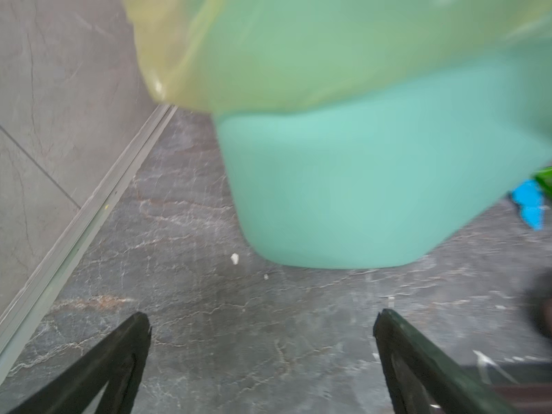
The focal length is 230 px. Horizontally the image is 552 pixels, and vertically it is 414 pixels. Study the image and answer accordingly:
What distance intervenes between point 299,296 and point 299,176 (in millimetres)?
129

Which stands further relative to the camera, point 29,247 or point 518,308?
point 29,247

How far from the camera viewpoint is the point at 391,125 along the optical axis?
0.083 meters

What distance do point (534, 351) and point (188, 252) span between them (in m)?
0.289

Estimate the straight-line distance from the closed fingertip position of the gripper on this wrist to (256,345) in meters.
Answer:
0.104

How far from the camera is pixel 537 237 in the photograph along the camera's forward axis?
0.246 metres

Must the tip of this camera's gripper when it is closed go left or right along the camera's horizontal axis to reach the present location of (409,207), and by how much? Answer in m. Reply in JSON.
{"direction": "right", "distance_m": 0.077}

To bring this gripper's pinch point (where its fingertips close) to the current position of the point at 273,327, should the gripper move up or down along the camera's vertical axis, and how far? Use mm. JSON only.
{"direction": "down", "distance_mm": 44}

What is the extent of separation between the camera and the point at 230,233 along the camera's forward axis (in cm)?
23.9

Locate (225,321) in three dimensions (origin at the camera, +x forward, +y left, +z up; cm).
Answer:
(19.3, 4.2, -8.8)

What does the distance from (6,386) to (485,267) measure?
40.1 cm

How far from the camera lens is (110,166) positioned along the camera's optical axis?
346 millimetres

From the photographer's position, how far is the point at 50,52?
0.788 feet

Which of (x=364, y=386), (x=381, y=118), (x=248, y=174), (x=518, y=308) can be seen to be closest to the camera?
(x=381, y=118)

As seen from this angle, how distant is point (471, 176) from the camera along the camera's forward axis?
4.24 inches

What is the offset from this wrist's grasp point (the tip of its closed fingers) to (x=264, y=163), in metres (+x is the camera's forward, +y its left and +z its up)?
(0.010, -0.001, 0.066)

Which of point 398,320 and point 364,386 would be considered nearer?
point 398,320

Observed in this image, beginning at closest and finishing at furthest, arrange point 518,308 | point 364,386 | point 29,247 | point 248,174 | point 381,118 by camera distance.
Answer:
1. point 381,118
2. point 248,174
3. point 364,386
4. point 518,308
5. point 29,247

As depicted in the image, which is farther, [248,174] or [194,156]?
[194,156]

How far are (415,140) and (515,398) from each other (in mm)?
190

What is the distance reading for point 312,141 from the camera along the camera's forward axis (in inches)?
3.53

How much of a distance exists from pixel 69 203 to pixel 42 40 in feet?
0.574

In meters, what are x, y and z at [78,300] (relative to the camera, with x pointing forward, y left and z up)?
(0.198, 0.174, -0.077)

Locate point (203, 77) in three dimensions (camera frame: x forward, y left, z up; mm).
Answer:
(75, 25, 41)

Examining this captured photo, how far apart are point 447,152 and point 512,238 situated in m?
0.228

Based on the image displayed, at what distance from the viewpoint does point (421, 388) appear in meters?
0.085

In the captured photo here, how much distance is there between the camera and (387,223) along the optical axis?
14.4cm
